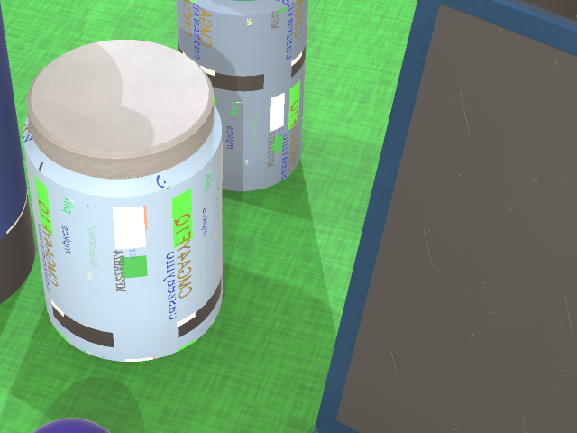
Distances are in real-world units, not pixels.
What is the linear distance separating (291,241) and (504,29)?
0.24m

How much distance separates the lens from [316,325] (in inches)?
25.42

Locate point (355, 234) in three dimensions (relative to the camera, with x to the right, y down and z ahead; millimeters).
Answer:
(35, 9, 691)

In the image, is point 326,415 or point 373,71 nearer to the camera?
point 326,415

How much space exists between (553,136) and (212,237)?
18.1 centimetres

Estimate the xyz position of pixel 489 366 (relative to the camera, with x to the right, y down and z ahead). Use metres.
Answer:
(0.079, 0.059, 0.526)

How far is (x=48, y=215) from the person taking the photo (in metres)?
0.57

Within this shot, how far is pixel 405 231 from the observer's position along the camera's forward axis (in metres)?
0.52

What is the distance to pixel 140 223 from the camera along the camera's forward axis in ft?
1.83

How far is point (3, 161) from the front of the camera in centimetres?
60.2

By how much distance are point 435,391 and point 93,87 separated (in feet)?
0.63

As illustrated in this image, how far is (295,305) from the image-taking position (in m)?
0.66

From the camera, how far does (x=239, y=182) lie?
2.292 ft

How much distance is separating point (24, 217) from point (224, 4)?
5.53 inches

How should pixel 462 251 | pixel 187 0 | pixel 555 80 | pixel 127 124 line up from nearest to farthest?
1. pixel 555 80
2. pixel 462 251
3. pixel 127 124
4. pixel 187 0

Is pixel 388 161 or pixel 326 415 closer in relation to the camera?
pixel 388 161

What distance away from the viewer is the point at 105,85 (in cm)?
56.5
